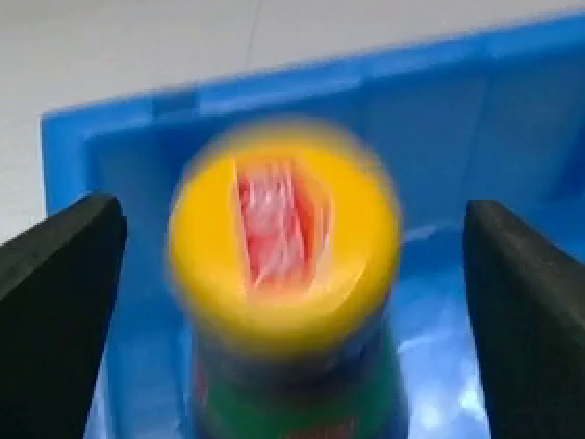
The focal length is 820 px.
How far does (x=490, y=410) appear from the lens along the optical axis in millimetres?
129

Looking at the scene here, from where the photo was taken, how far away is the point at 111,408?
0.621ft

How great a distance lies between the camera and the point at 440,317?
30.6 cm

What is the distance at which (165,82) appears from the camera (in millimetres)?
361

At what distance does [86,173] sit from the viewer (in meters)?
0.215

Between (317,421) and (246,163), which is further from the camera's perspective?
(317,421)

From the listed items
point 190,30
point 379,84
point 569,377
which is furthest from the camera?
point 190,30

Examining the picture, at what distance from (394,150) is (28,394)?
166mm

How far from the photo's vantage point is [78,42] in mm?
373

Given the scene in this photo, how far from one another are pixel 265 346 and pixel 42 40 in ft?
0.955

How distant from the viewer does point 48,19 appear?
37.9 centimetres

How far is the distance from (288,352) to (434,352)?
18.4 centimetres

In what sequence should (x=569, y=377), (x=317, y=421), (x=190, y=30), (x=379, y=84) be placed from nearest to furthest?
(x=569, y=377)
(x=317, y=421)
(x=379, y=84)
(x=190, y=30)

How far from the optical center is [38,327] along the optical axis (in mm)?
114

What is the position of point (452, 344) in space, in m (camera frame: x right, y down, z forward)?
(0.058, 0.045, 0.301)

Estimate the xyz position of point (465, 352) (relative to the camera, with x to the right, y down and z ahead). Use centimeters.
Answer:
(6.2, 4.7, 30.0)

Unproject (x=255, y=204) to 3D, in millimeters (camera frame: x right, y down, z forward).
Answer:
(-6, -3, 129)

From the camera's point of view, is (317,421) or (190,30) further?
(190,30)

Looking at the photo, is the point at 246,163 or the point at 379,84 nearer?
the point at 246,163

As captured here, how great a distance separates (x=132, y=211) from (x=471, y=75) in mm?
107

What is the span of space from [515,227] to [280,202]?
0.036 meters

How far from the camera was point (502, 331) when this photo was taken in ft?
0.385

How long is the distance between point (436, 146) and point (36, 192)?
171 millimetres
